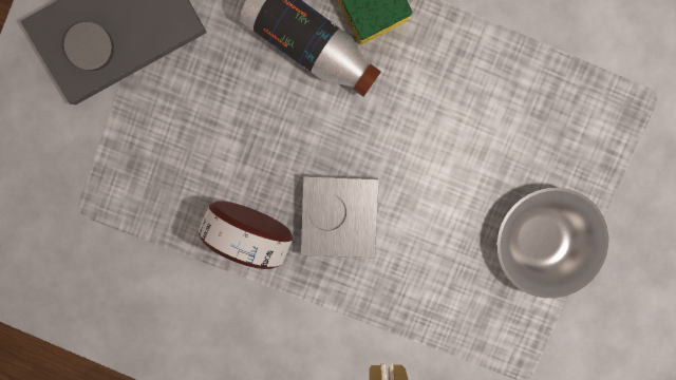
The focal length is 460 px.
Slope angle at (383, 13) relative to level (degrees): 0 deg
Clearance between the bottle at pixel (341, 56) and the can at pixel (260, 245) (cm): 14.7 centimeters
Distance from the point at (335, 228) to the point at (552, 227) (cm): 23.1 centimeters
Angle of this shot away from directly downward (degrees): 6 deg
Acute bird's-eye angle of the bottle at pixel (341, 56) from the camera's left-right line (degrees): 35 deg
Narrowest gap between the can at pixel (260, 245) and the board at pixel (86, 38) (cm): 15.5 centimeters
